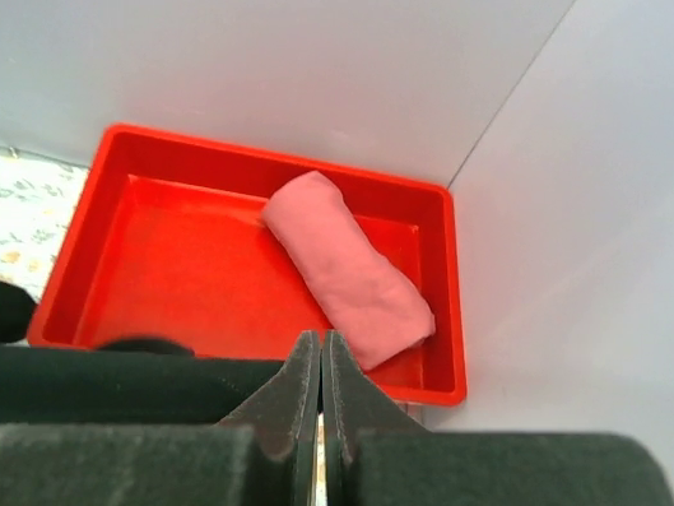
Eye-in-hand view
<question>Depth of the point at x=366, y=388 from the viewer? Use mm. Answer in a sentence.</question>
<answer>The range from the camera to the point at x=366, y=388 is 97 mm.</answer>
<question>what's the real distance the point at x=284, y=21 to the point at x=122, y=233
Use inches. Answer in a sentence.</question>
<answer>As the crow flies, the point at x=284, y=21 to the point at x=122, y=233 is 12 in.</answer>
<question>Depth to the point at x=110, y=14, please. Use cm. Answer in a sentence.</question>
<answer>The estimated depth of the point at x=110, y=14 from the camera is 50 cm.</answer>
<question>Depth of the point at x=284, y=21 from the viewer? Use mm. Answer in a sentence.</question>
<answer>In this image, the depth of the point at x=284, y=21 is roughly 498 mm.</answer>
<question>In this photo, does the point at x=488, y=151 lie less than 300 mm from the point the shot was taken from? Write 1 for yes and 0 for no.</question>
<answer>0</answer>
